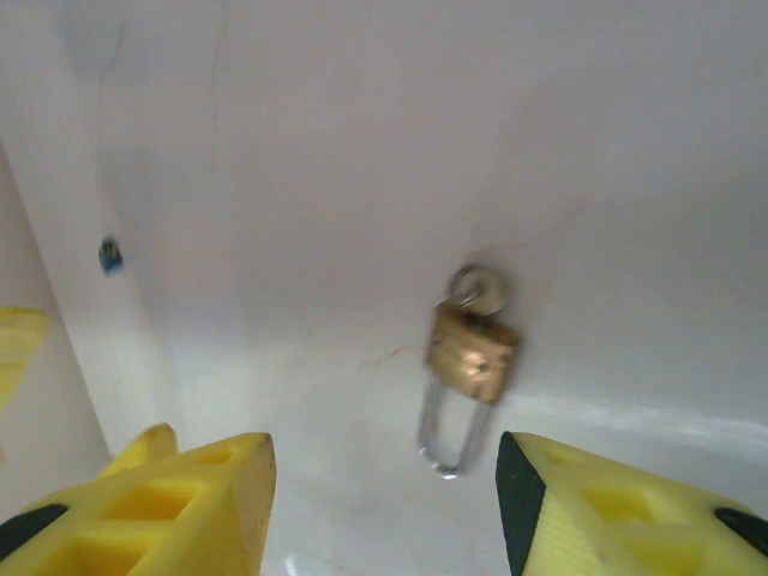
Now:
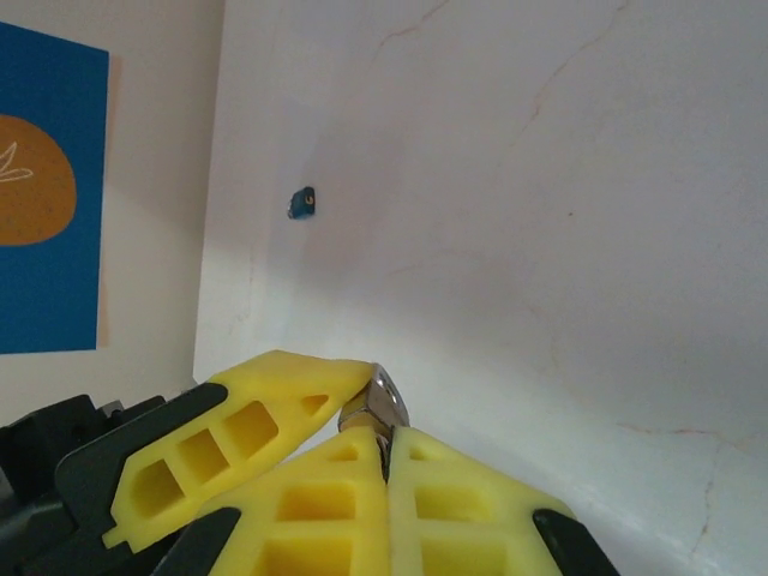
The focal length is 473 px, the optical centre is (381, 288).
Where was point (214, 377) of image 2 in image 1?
moved
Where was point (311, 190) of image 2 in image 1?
[109, 239]
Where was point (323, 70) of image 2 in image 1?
[72, 121]
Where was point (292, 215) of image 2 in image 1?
[106, 270]
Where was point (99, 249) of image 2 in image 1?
out of view
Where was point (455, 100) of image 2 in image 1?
[162, 116]
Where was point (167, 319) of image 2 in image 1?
[61, 411]
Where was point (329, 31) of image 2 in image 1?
[60, 82]
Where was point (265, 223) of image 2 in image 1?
[96, 285]
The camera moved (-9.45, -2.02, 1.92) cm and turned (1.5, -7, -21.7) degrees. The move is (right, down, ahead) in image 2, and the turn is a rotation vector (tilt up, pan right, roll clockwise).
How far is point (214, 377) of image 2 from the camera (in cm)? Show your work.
In image 1: it moved, so can't triangulate
Depth ≈ 10.9 cm
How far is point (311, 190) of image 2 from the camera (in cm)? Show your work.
In image 1: (109, 239)
Lens distortion: small
Without the rotation = (109, 239) rotated by (-1.5, 7, 21.7) degrees = (213, 173)
Disparity in x = 213 - 311 = -98 px
Pixels from centre = 213 - 381 = -168 px
Depth = (focal length × move right - pixels from centre × move ahead) / disparity = (473 × (-9.45) - (-168) × 1.92) / (-98) = (-4469.85 - (-322.56)) / (-98) = -4147.29 / (-98) = 42.3 cm
